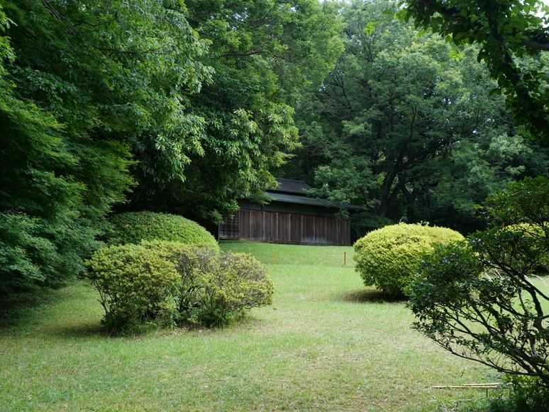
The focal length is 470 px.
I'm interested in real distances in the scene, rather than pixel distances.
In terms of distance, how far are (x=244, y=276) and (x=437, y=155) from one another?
24.1 metres

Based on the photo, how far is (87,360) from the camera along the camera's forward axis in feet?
19.5

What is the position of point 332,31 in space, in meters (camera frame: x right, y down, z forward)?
(2.42, -7.25, 19.55)

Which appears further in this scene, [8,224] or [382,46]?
[382,46]

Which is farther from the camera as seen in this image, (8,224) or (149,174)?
(149,174)

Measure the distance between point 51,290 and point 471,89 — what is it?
2328 centimetres

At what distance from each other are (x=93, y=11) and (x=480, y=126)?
78.9 ft

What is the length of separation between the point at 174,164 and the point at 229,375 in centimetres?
739

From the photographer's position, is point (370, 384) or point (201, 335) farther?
point (201, 335)

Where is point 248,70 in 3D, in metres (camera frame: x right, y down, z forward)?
(-0.89, -4.62, 16.13)

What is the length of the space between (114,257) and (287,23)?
12.7 m

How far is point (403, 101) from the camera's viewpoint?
27682 millimetres

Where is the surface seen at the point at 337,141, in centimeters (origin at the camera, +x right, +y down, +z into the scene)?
(393, -397, 2921)

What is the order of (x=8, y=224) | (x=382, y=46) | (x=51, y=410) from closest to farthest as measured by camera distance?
(x=51, y=410) < (x=8, y=224) < (x=382, y=46)

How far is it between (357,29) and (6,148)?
26632 millimetres

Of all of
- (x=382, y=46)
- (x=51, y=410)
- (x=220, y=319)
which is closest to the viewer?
(x=51, y=410)

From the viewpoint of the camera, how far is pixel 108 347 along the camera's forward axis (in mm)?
6614

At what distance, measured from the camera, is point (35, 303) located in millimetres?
10411

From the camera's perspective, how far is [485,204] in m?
4.09

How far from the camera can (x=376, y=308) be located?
32.1ft

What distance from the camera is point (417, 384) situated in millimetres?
4928

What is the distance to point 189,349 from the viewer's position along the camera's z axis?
21.3ft

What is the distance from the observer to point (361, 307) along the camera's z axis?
32.4 ft
